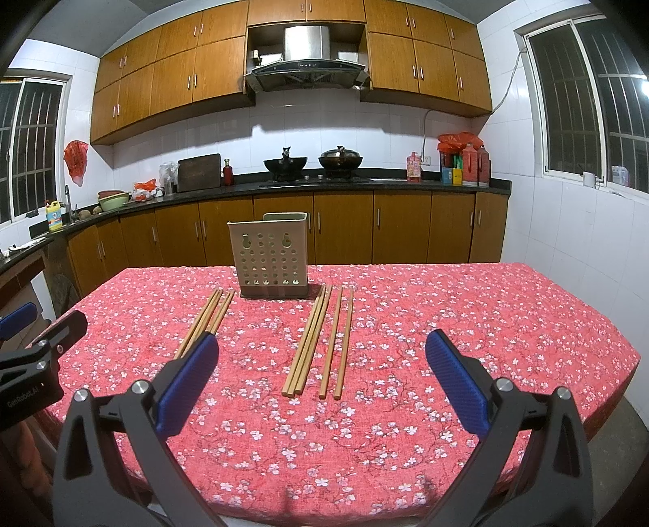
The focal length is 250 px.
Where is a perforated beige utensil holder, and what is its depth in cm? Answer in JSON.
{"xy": [269, 249], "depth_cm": 41.4}
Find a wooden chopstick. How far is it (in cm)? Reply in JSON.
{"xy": [350, 303], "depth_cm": 42.5}
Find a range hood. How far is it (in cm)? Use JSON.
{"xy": [307, 66], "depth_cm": 129.9}
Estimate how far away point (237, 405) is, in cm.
22.2
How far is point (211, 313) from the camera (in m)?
0.390
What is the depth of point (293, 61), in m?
1.258
